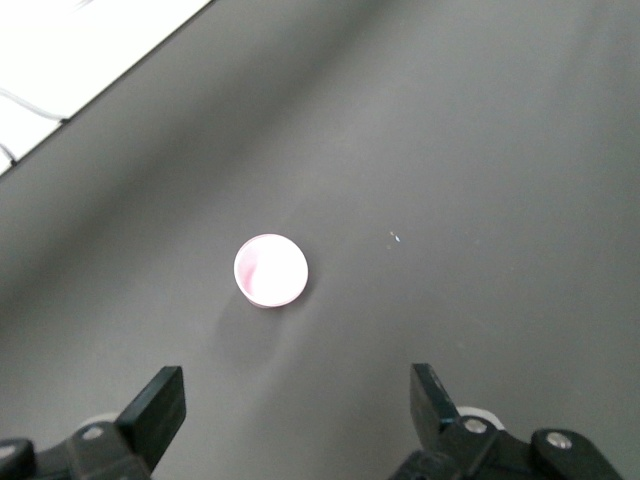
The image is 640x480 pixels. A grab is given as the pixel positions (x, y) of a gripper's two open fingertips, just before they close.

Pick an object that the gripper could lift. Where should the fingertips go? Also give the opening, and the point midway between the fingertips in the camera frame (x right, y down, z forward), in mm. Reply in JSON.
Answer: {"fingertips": [[231, 265], [304, 292]], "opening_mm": 90, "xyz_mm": [-65, 40, 452]}

